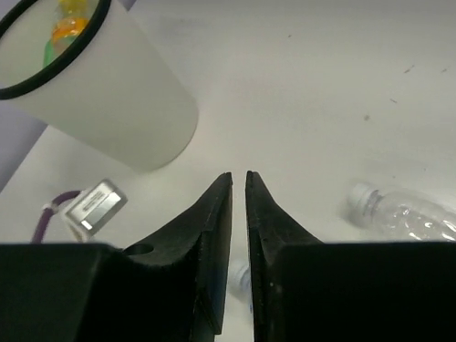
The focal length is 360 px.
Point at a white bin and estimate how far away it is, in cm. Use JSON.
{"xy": [113, 104], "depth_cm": 43.4}
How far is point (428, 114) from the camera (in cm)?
44.7
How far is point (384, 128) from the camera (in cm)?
46.0
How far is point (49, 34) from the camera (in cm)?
48.8
